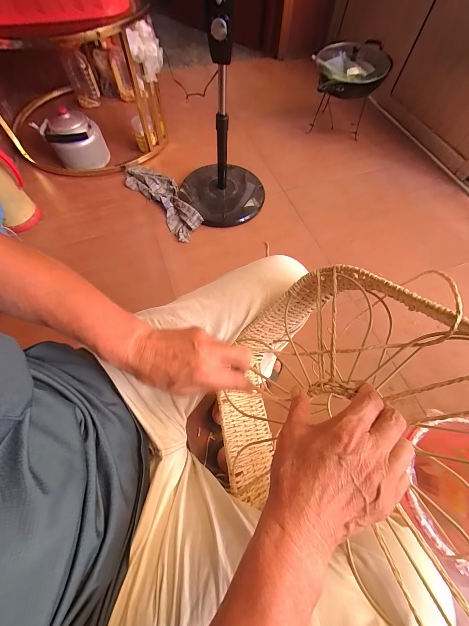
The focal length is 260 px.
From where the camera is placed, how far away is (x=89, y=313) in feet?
0.983

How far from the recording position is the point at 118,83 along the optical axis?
1.297m

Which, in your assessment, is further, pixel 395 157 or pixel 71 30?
pixel 395 157

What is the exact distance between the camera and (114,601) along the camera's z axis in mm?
268

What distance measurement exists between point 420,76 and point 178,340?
1.774 meters

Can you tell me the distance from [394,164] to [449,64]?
0.418 meters

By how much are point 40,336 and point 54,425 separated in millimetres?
180

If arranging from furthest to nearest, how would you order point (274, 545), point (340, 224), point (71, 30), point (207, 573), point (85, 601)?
1. point (340, 224)
2. point (71, 30)
3. point (207, 573)
4. point (85, 601)
5. point (274, 545)

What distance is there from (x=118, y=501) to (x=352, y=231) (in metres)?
1.295

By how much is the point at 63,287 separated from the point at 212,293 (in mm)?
191

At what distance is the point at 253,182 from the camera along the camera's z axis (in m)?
1.220

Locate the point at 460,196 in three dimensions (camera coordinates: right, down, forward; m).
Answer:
(1.031, -0.534, 1.179)

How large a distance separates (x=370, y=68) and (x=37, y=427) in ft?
6.203

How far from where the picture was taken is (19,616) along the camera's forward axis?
7.06 inches

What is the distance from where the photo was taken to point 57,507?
0.693 ft

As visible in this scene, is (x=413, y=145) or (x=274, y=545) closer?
(x=274, y=545)

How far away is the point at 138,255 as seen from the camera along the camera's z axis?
997mm

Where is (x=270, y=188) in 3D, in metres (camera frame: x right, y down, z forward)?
(0.166, -0.563, 1.172)

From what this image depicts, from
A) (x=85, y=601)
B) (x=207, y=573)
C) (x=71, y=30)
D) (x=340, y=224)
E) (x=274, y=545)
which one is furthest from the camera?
(x=340, y=224)

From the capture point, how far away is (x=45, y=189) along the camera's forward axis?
3.731 feet

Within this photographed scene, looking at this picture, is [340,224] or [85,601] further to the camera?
[340,224]

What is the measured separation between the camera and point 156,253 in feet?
3.263

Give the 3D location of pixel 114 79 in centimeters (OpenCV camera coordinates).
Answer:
(-59.1, -115.4, 127.5)
